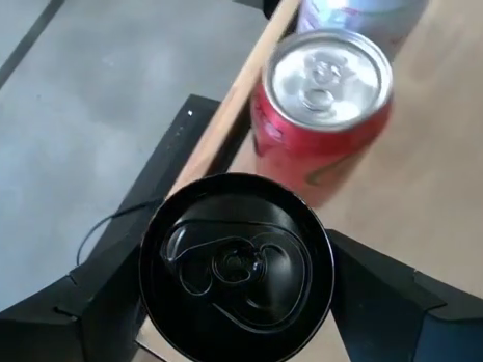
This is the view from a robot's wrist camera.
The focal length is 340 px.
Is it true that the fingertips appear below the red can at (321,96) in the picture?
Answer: Yes.
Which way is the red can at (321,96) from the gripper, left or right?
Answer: Right, no doubt.
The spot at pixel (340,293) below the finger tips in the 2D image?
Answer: Yes.
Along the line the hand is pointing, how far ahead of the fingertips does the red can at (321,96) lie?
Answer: Close to 5.4 centimeters.
